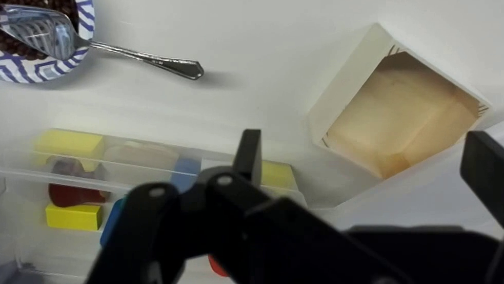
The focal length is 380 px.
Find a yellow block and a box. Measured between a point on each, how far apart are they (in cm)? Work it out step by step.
Yellow block: pixel (79, 218), depth ≈ 44.9 cm
Box: pixel (396, 108), depth ≈ 43.6 cm
Offset across the image ≈ 39.7 cm
Depth offset = 44.9 − 43.6 = 1.3 cm
Straight-line distance = √(offset across the image² + depth offset²) = √(39.7² + 1.3²) = 39.7 cm
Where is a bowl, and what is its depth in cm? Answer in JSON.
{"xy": [8, 67], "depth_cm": 36.2}
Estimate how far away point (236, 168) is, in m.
0.125
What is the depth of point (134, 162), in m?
0.402
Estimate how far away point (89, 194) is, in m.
0.442
